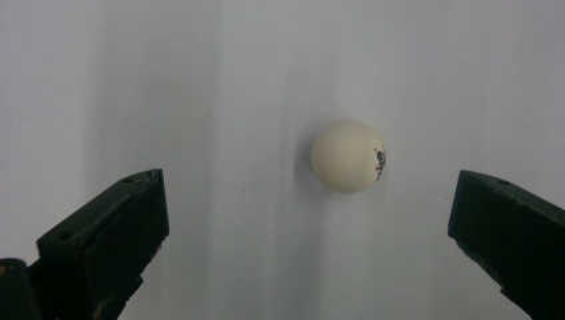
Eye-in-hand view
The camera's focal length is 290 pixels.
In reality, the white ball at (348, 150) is 3.7 cm wide.
